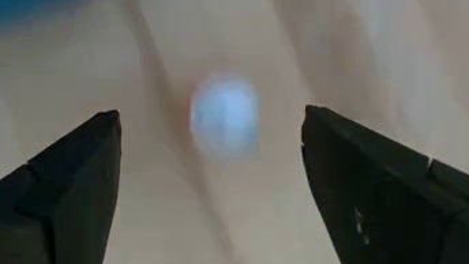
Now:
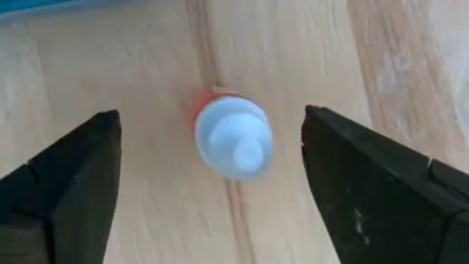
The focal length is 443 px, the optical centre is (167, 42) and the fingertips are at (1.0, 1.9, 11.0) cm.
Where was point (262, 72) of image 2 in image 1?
[199, 53]
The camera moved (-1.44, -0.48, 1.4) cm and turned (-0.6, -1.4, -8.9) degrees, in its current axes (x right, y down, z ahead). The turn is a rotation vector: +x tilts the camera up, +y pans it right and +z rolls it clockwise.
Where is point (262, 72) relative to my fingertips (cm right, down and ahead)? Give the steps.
In image 1: (199, 53)
Lens distortion: small
Corrected for the turn = (199, 53) rotated by (0.6, 1.4, 8.9) degrees = (208, 54)
Disparity in x = 208 - 262 = -54 px
Pixels from centre = 208 - 167 = 41 px
Depth = (focal length · move right - pixels from centre · move ahead) / disparity = (443 · (-1.44) - 41 · 1.4) / (-54) = (-637.92 - 57.4) / (-54) = -695.32 / (-54) = 12.9 cm
Right of the camera = (x - centre x) · depth / focal length = (262 - 167) · 12.9 / 443 = 2.8 cm
Down from the camera = (y - centre y) · depth / focal length = (72 - 42) · 12.9 / 443 = 0.9 cm
From the fingertips = (right, down, depth) - fingertips = (2.8, 0.9, 12.9) - (1.0, 1.9, 11.0) = (1.8, -1.0, 1.9) cm
Between the fingers? no
